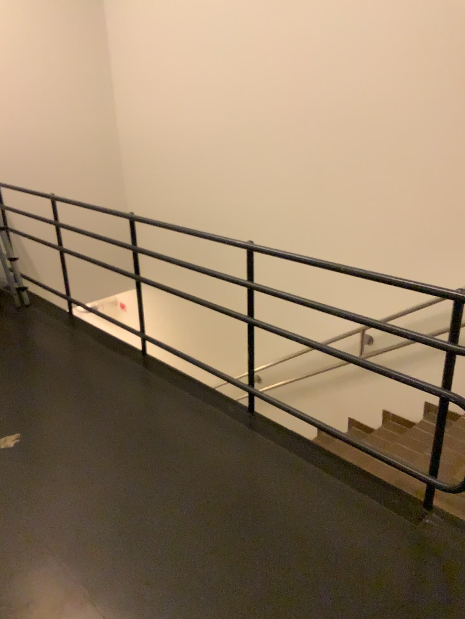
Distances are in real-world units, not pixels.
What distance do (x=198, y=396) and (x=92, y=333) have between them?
114cm

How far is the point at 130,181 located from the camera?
194 inches

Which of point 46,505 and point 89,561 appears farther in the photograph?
point 46,505

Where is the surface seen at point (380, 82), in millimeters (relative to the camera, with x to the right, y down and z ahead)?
(827, -1227, 2885)

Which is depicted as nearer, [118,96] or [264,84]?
[264,84]

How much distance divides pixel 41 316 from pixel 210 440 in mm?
1956

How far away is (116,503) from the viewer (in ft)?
6.74

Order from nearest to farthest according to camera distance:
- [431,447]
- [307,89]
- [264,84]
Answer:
[431,447]
[307,89]
[264,84]

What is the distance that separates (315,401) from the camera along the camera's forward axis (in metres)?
4.02

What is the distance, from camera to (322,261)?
2.08 m

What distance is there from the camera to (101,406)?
2.71 meters

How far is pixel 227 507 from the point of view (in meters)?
2.01

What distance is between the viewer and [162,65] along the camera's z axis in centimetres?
416

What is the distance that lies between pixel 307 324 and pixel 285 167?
111 centimetres

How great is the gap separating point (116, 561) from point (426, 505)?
1.16 m

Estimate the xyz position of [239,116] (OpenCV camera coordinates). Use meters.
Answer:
(0.06, -1.34, 3.72)

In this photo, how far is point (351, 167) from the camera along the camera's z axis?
3.17 metres

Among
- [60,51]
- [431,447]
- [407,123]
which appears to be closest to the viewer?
[431,447]

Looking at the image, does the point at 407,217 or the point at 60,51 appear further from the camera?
the point at 60,51

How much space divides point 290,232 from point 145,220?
1227mm

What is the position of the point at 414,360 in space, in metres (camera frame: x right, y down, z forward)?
(1.13, 0.36, 3.21)

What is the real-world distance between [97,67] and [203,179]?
1499 mm

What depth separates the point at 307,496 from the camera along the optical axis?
6.77 feet
